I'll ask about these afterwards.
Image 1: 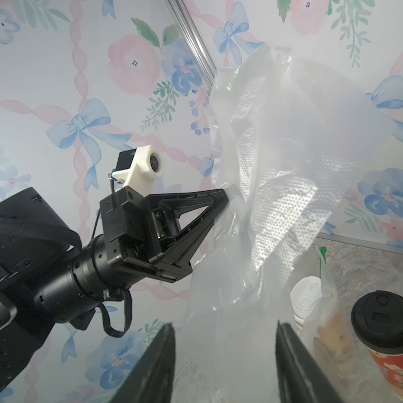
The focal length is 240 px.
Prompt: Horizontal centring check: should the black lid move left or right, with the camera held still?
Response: left

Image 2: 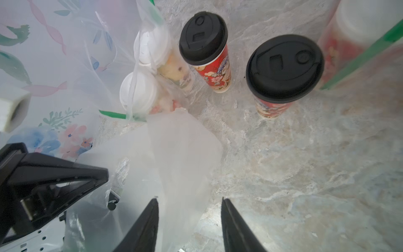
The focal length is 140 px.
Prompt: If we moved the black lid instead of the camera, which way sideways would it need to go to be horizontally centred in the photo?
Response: left

